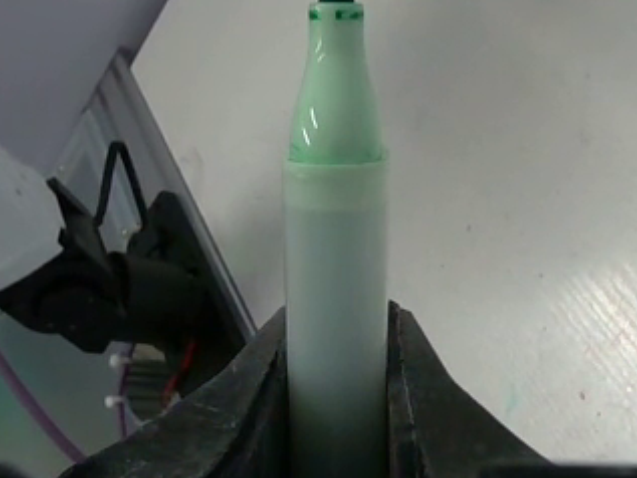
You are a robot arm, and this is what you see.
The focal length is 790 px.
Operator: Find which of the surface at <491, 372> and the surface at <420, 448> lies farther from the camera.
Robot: Of the surface at <491, 372> and the surface at <420, 448>, the one sitting further away is the surface at <491, 372>.
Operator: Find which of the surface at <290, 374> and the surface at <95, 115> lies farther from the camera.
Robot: Of the surface at <290, 374> and the surface at <95, 115>, the one sitting further away is the surface at <95, 115>.
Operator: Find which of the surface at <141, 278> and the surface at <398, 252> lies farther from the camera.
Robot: Of the surface at <141, 278> and the surface at <398, 252>, the one sitting further away is the surface at <141, 278>.
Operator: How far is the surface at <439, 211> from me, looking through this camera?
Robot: As far as I can tell, the surface at <439, 211> is 0.439 metres from the camera.
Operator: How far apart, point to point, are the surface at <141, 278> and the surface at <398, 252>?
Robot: The distance of the surface at <141, 278> from the surface at <398, 252> is about 0.187 metres.
